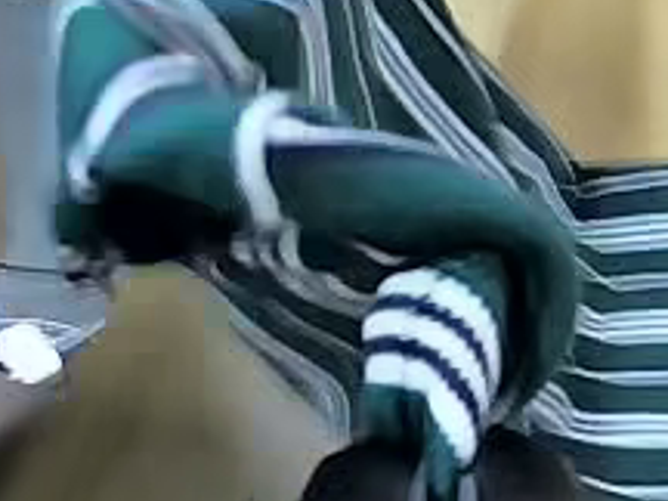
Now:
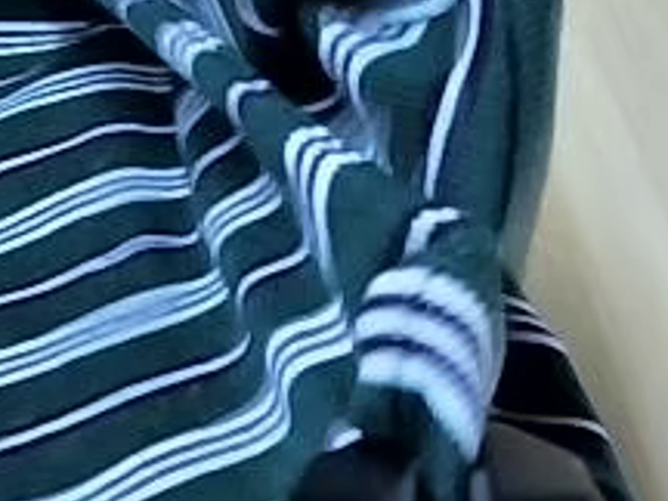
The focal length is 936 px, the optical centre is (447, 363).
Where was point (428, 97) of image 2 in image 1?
moved
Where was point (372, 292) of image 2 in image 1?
on the gripper
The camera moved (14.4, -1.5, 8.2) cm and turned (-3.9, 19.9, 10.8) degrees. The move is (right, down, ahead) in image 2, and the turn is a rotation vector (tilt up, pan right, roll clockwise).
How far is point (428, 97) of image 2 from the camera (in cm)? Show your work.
In image 1: it moved, so can't triangulate
Depth ≈ 13.0 cm
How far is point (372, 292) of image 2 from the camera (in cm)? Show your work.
In image 1: it moves with the camera, so can't triangulate
Depth ≈ 9.4 cm
